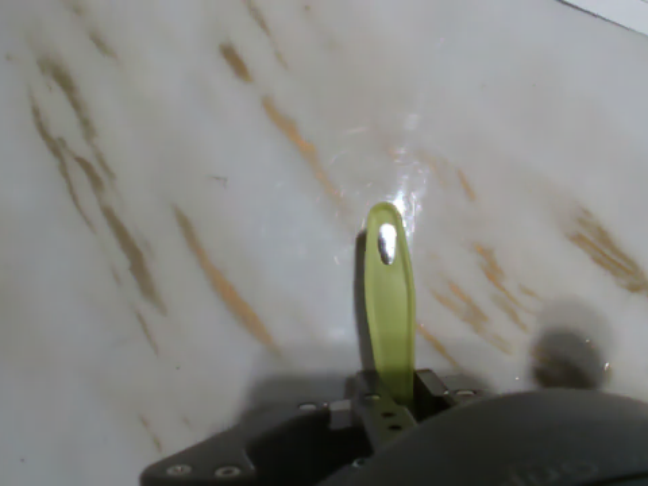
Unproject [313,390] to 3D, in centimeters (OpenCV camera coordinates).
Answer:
(-0.4, 5.8, 24.1)

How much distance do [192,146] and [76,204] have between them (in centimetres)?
5.4

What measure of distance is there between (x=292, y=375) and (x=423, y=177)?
0.313 ft

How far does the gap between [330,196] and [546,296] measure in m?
0.093

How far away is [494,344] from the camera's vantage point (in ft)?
0.797

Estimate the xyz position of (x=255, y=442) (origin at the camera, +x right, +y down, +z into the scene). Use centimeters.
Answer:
(-1.3, 3.9, 11.8)

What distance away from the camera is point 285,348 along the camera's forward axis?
0.242 meters

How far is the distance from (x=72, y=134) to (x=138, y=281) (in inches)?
2.68

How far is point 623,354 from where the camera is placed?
243 millimetres

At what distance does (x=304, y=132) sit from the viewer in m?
0.251

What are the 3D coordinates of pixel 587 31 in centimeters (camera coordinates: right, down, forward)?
(10.7, -8.6, 25.6)

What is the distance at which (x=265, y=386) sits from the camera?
241 mm

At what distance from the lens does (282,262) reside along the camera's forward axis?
0.806ft

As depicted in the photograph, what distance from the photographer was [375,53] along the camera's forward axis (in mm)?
255

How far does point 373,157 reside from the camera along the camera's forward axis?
0.820 ft

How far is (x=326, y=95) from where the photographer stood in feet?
0.829

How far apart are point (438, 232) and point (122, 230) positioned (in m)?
0.128

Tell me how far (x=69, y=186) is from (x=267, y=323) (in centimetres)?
10.0
